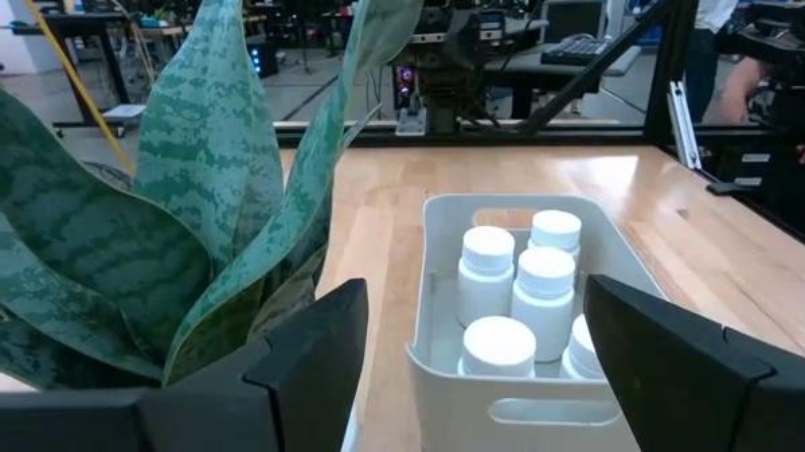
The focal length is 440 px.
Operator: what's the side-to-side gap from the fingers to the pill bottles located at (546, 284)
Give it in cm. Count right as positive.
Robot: 5.9
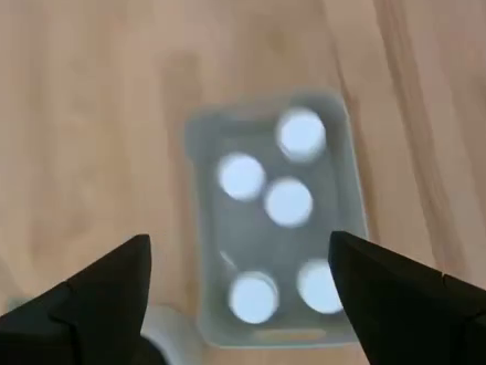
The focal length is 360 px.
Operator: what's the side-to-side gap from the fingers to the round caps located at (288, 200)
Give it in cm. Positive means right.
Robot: 5.6
